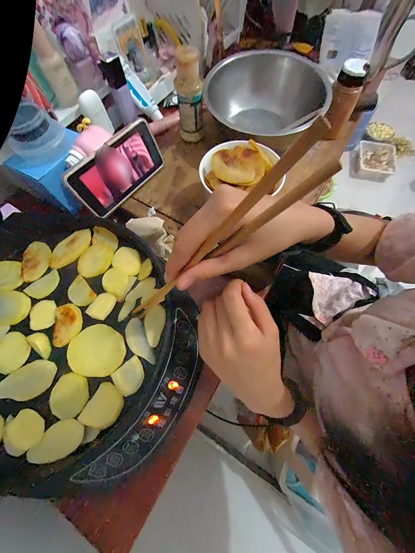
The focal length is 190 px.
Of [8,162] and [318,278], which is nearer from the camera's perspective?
[8,162]

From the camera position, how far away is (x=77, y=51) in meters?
0.34

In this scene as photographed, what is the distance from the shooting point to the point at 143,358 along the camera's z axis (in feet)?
0.82

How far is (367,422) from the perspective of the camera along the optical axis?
181 millimetres

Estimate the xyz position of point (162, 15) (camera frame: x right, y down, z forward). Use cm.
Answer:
(-11.0, -64.6, 48.1)

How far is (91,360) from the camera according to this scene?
24.7 centimetres

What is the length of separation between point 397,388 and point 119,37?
787 millimetres

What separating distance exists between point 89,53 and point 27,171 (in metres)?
0.26

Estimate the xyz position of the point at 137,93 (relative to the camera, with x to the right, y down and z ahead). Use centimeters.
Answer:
(-15.7, -40.9, 43.5)

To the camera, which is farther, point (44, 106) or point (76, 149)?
point (44, 106)

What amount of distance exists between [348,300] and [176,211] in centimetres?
43.4

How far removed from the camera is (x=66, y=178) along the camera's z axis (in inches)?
10.76

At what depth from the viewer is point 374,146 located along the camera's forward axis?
143.3cm

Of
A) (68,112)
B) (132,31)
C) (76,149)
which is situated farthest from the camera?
(132,31)

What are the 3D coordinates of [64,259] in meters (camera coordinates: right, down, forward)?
(-0.221, -0.027, 0.301)

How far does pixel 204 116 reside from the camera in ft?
1.18

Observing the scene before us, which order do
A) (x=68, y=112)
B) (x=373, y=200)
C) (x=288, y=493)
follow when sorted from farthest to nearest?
(x=373, y=200) → (x=288, y=493) → (x=68, y=112)

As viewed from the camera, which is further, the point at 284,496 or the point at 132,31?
the point at 284,496

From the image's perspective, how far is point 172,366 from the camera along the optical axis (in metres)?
0.24

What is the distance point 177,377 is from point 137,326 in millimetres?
85

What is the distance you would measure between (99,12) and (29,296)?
59.0cm

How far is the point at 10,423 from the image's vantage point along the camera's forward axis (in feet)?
0.74

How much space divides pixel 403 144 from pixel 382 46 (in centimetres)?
145.1
